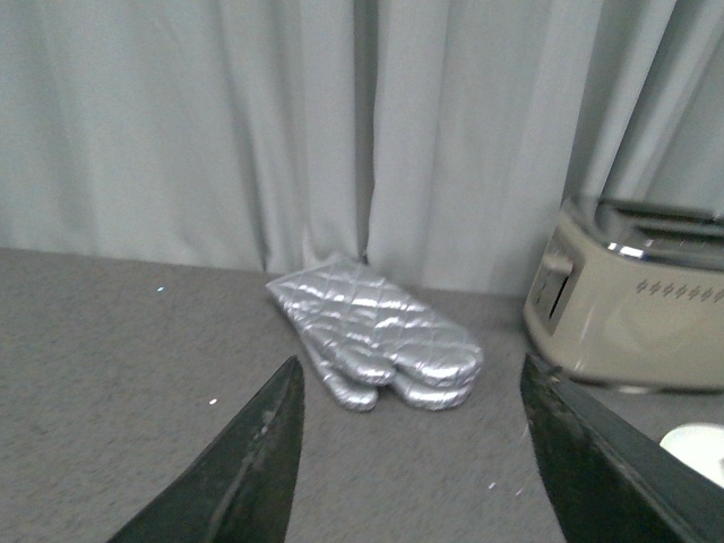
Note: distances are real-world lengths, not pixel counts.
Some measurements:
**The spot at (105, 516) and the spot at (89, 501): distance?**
about 21 mm

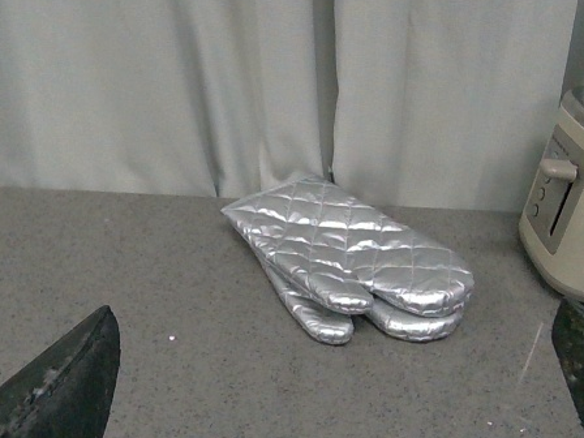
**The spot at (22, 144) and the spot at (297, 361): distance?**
about 474 mm

